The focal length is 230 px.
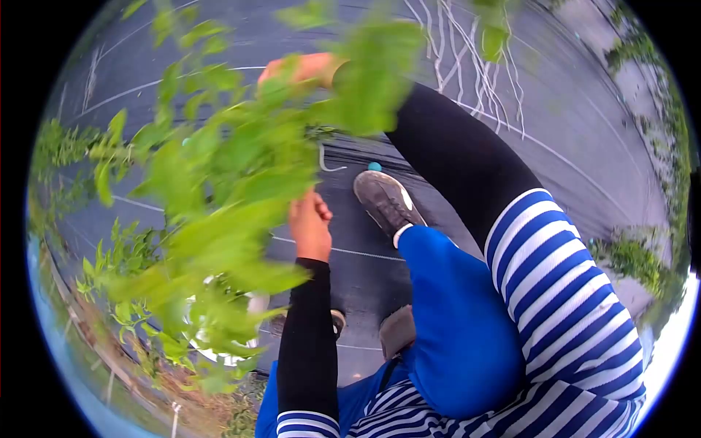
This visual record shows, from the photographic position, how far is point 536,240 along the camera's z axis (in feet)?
0.42

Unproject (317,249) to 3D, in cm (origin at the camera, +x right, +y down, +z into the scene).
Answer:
(-7.6, 4.2, 35.0)

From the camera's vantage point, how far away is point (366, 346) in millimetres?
730

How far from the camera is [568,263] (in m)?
0.11

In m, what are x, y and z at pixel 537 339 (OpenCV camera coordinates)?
(0.124, 0.084, 0.109)

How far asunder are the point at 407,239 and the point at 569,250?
9.26 inches

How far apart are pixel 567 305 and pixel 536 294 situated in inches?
1.08

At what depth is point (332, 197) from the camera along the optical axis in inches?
23.58

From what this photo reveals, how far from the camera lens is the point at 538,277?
0.12m

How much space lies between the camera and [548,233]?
0.406 feet

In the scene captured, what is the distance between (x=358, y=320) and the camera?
2.249 feet

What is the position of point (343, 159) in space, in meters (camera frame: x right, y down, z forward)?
(-0.051, -0.146, 0.502)

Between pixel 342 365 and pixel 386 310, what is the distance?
307 millimetres

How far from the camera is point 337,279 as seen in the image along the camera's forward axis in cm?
63.9

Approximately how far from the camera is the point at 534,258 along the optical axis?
0.13 metres

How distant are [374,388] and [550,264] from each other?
0.44 meters
